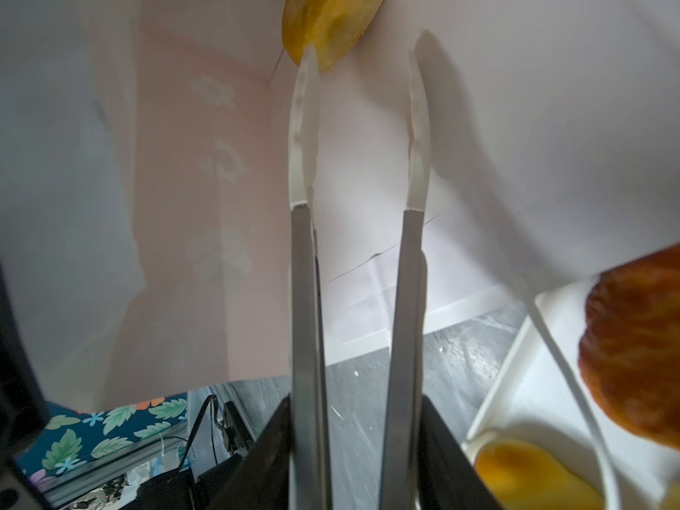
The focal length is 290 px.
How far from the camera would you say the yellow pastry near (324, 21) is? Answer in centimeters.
14.6 centimeters.
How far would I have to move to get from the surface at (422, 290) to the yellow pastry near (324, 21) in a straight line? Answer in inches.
5.5 inches.
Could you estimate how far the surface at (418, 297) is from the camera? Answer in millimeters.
93 millimeters.
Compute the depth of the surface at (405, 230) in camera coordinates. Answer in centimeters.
10.1 centimeters.
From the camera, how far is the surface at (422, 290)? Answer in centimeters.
9.6 centimeters.
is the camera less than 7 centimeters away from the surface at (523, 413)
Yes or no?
No.
